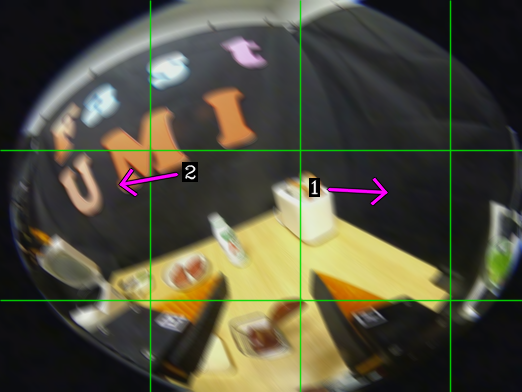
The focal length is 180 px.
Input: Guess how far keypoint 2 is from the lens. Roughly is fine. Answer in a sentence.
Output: The camera is 61 centimeters from keypoint 2.
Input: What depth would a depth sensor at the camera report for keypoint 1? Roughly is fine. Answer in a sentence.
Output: The camera is 70 centimeters from keypoint 1.
